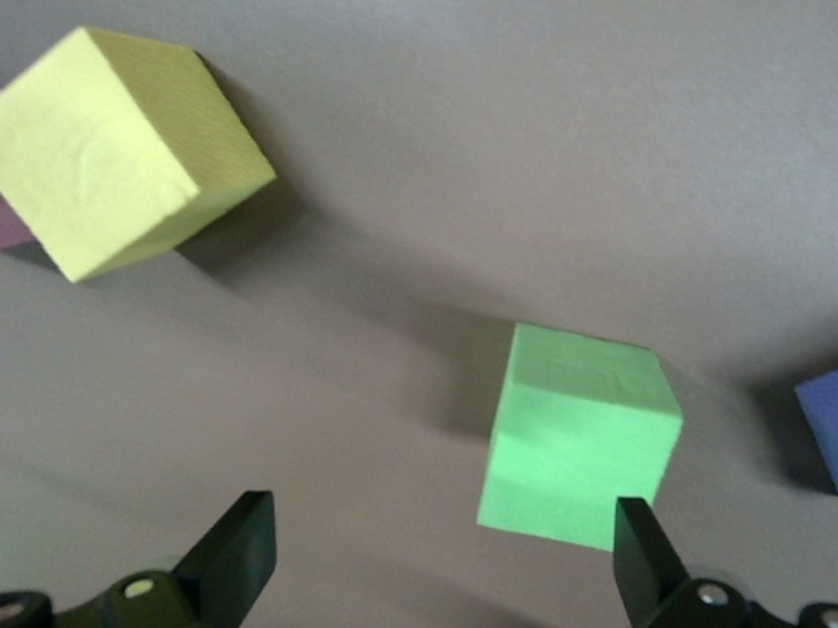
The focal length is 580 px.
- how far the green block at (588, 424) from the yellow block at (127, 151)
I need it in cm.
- About 18 cm, straight-line.
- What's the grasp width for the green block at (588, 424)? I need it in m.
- roughly 0.06 m
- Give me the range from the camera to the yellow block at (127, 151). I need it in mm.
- About 186 mm from the camera.
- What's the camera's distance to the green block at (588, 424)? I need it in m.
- The camera is 0.20 m from the green block at (588, 424).
